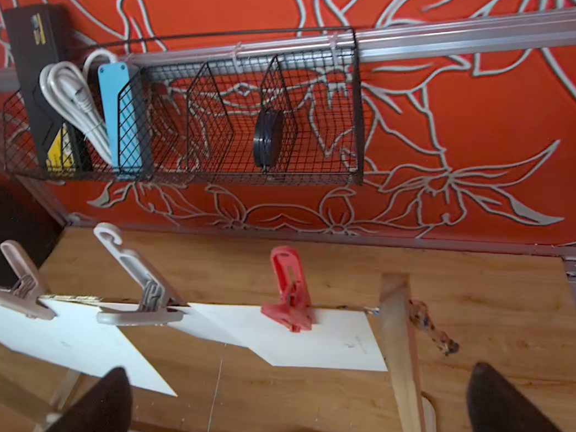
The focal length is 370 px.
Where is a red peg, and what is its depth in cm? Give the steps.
Pixel: (291, 293)
Edge pixels: (272, 250), (293, 332)
Span in the image = √((293 − 272)² + (332 − 250)²) = 85 px
Physical span ≈ 4.1 cm
Distance from the camera = focal length × physical span ÷ span in the image = 370 × 4.1 ÷ 85 = 17.8 cm
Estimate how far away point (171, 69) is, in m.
0.559
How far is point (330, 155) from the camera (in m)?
0.659
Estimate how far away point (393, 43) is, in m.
0.477
